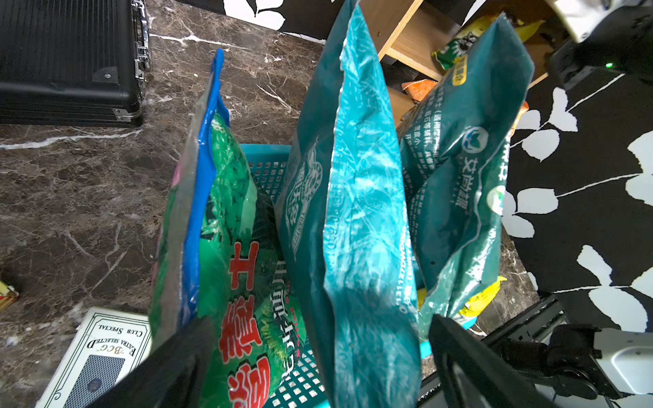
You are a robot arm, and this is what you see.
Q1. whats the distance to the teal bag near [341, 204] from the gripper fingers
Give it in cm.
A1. 4.9 cm

